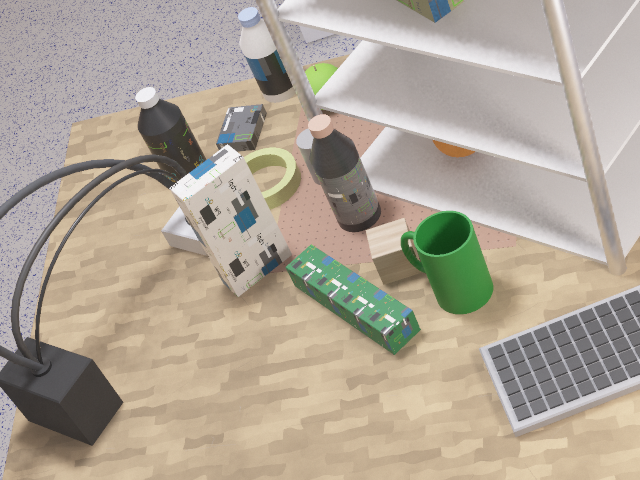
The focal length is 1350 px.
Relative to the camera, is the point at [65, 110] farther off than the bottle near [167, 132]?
yes
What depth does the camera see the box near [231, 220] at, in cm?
173 cm
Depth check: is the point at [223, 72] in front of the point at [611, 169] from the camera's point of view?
no
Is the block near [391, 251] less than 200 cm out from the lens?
yes
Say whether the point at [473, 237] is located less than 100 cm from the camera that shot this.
no
